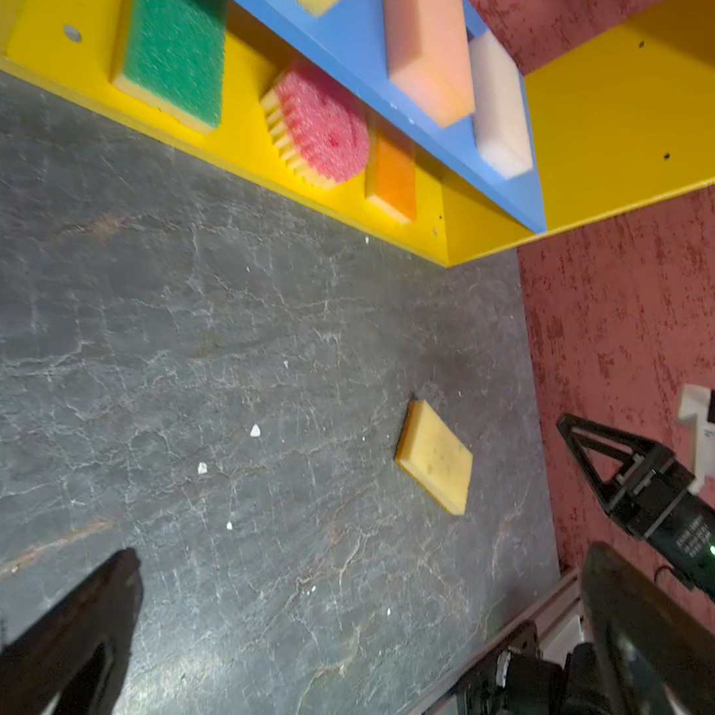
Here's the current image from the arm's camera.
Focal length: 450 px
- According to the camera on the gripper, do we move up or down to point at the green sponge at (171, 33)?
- Up.
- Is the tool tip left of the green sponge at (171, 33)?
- Nope.
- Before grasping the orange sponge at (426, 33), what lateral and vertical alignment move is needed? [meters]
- 0.048 metres right, 0.114 metres up.
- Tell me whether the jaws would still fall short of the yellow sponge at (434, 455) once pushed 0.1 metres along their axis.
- Yep.
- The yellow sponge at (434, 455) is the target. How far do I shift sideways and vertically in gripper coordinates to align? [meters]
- 0.084 metres right, 0.252 metres down.
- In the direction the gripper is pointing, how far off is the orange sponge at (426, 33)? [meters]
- 0.285 metres.
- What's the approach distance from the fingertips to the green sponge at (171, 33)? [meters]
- 0.302 metres.
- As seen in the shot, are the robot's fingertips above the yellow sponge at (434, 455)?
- Nope.
